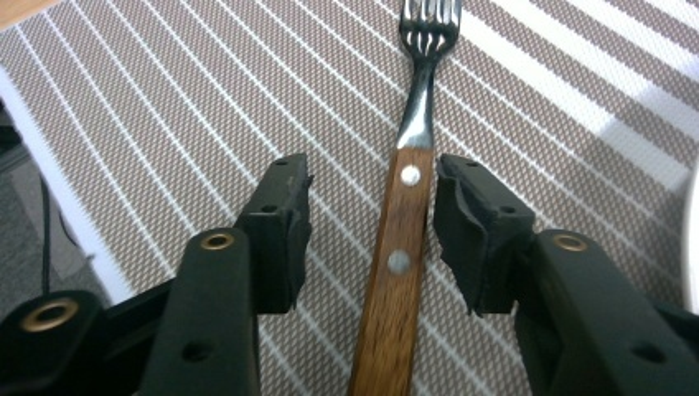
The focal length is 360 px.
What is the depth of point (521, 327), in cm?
7.5
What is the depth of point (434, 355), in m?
0.099
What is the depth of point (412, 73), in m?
0.137
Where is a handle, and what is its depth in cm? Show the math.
Pixel: (381, 368)
Endpoints: (371, 268), (420, 275)
Size in pixels = √((420 − 371)² + (275 − 268)²) = 49 px
Actual size ≈ 1.3 cm
Depth = focal length × actual size / size in pixels = 360 × 1.3 / 49 = 9.6 cm
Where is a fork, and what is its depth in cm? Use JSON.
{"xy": [431, 17], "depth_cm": 14.2}
